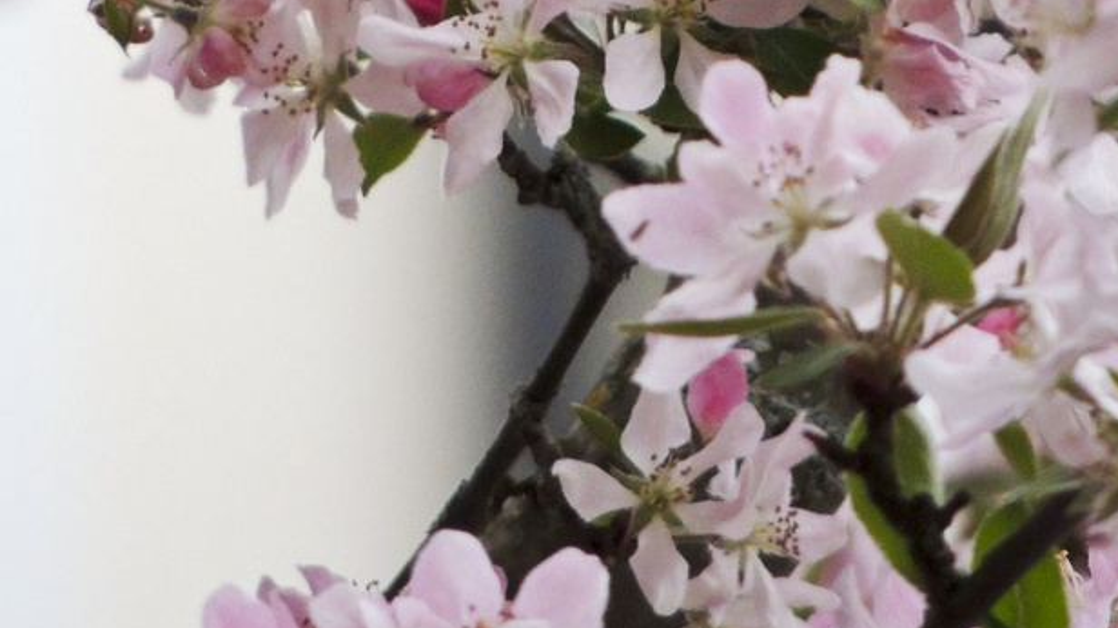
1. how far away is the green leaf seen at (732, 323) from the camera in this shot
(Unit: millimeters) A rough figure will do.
362 mm
